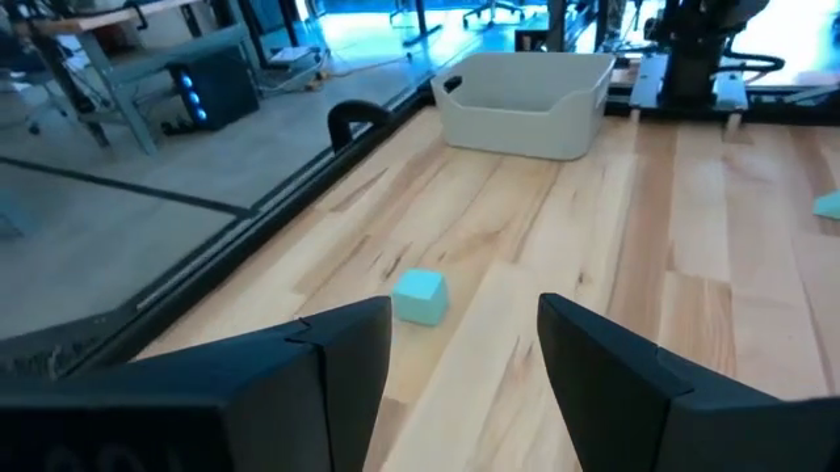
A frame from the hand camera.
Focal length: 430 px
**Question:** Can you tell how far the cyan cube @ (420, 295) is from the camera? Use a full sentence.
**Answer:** In camera coordinates, the cyan cube @ (420, 295) has a depth of 31 cm.

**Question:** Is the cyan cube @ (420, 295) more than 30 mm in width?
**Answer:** Yes.

